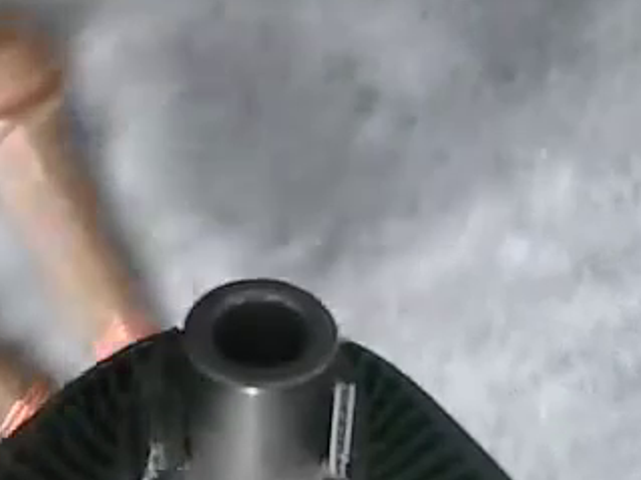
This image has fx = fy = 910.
The estimated depth of the sleeve located at (x=256, y=434) from the camera is 4.5in.
The 3D distance between the sleeve located at (x=256, y=434) and the surface at (x=35, y=13) comes to 2.4in.
From where the picture was taken, the surface at (x=386, y=396) is about 4.6in away.
From the lens, the surface at (x=35, y=13) is about 4.5in away.
The actual distance between the surface at (x=374, y=3) and the surface at (x=81, y=67) is close to 1.5in.
